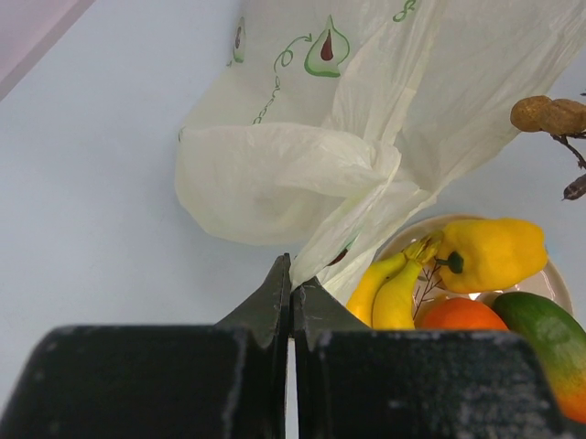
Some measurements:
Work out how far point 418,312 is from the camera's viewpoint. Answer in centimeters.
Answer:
approx. 36.1 centimeters
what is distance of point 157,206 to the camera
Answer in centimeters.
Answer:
approx. 40.5 centimeters
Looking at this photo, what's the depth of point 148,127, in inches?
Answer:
approx. 16.7 inches
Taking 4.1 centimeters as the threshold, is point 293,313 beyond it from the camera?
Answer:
yes
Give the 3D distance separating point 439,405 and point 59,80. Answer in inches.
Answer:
approx. 21.7 inches
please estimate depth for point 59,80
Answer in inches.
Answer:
approx. 17.5 inches
